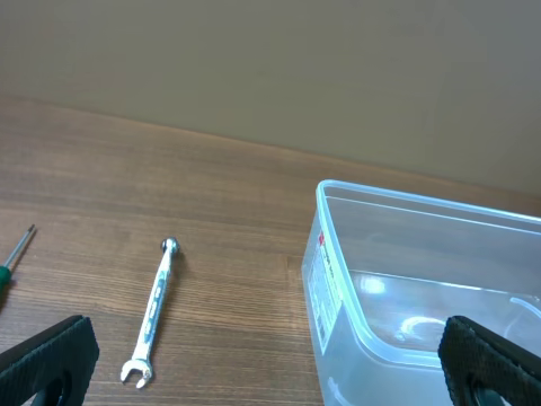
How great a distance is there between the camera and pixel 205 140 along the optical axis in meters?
0.579

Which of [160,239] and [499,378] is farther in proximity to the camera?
[160,239]

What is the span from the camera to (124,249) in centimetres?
34.1

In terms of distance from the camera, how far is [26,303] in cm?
27.2

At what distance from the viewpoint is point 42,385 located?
0.243 feet

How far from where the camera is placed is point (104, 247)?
0.338 meters

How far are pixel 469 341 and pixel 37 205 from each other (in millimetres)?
399

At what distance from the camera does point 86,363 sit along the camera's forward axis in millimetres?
91

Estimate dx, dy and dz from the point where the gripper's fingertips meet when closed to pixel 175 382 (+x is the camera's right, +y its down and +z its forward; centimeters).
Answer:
(-6.4, 8.8, 15.2)

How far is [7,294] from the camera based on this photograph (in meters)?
0.275

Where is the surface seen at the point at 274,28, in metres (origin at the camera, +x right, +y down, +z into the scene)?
(0.006, -0.250, 0.525)

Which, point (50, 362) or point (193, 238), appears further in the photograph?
point (193, 238)

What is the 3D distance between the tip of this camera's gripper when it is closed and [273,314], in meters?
0.229

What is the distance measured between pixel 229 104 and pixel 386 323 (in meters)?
0.403

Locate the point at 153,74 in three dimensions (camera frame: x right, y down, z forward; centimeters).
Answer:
(-17.7, -19.4, 55.4)

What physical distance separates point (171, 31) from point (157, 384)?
0.466 m

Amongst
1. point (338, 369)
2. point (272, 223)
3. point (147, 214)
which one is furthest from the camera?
point (272, 223)

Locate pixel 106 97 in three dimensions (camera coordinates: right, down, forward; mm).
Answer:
(-256, -165, 571)

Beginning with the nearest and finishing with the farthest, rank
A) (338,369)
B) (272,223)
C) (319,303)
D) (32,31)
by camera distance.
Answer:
(338,369) < (319,303) < (272,223) < (32,31)

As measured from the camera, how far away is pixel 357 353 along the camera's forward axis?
0.661ft

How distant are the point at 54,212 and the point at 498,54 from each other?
0.637 m

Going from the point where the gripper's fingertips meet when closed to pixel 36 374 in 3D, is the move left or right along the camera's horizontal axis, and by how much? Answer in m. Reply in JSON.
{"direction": "left", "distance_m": 0.046}

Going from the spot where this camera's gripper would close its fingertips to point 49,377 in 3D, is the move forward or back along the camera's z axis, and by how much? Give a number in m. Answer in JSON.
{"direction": "back", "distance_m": 0.019}

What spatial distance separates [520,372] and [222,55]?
0.551 m

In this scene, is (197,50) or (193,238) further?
(197,50)

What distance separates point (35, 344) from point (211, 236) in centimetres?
31.2

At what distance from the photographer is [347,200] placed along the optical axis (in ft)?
1.102
